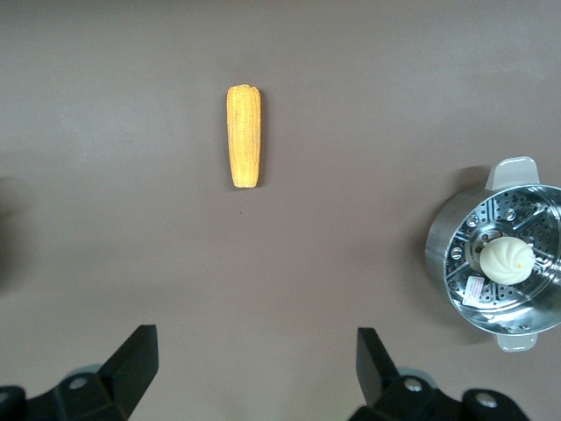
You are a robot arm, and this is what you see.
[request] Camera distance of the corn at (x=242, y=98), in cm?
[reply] 49.6
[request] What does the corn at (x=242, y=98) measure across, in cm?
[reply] 4.7
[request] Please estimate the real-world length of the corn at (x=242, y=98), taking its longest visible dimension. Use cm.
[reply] 15.1
